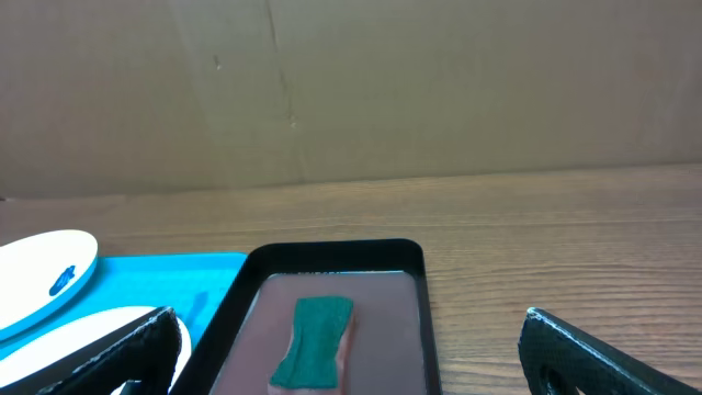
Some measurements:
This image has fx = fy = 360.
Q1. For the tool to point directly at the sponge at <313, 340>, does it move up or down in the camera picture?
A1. down

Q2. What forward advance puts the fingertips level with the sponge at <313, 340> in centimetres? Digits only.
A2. 14.5

